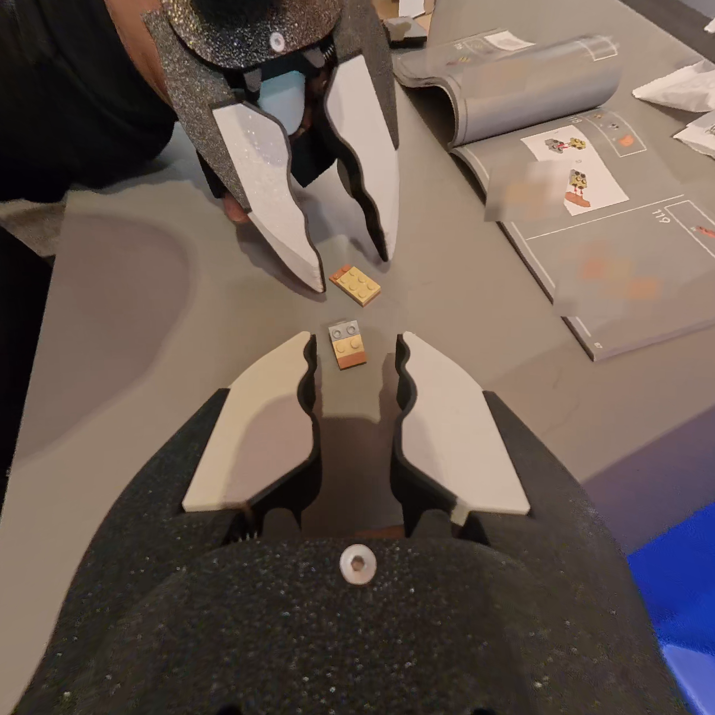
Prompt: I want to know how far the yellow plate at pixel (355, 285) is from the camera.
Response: 19.0 cm

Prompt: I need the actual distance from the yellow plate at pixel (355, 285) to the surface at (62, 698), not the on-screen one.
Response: 17.9 cm

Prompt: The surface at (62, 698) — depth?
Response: 4.0 cm

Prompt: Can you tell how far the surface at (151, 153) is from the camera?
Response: 24.1 cm

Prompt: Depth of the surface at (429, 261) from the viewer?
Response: 19.9 cm

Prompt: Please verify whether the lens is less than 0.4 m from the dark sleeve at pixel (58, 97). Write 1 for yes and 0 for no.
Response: 1

